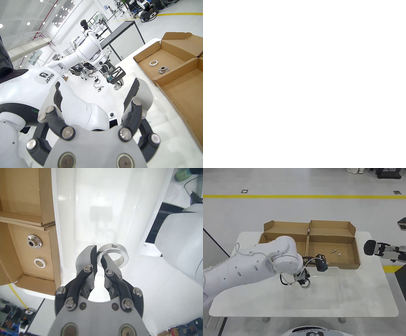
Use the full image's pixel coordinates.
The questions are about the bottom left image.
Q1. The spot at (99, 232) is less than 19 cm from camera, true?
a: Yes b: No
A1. b: No

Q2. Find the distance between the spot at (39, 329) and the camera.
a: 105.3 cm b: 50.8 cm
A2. b: 50.8 cm

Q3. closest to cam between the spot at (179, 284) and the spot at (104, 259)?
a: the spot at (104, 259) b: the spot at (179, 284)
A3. a: the spot at (104, 259)

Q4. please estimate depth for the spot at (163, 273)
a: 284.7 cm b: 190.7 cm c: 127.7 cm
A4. c: 127.7 cm

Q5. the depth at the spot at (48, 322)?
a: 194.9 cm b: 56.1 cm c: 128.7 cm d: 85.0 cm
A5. b: 56.1 cm

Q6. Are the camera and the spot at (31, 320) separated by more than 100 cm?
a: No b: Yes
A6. a: No

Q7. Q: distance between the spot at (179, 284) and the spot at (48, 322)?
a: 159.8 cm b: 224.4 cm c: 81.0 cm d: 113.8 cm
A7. b: 224.4 cm

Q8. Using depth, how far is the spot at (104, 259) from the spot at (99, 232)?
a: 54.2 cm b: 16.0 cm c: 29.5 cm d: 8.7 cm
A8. b: 16.0 cm

